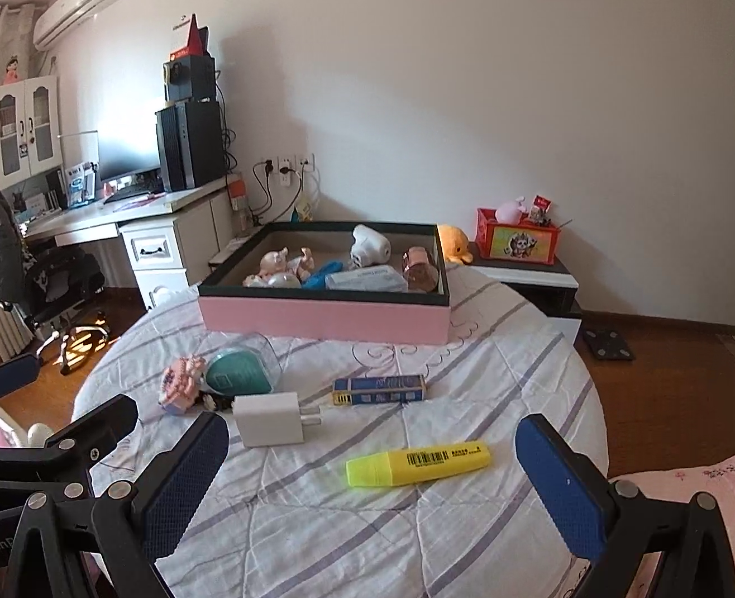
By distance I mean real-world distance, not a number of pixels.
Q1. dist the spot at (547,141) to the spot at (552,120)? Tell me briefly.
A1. About 105 mm apart.

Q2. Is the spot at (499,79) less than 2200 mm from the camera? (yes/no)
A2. yes

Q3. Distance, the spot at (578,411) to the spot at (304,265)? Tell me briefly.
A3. I get 380 mm.

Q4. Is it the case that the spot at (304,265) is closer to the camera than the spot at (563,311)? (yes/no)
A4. yes

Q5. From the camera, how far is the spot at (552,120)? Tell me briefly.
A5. It's about 1204 mm away.

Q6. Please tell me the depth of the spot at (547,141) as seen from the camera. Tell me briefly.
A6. Maybe 1254 mm.

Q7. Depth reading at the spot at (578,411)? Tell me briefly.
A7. 253 mm.

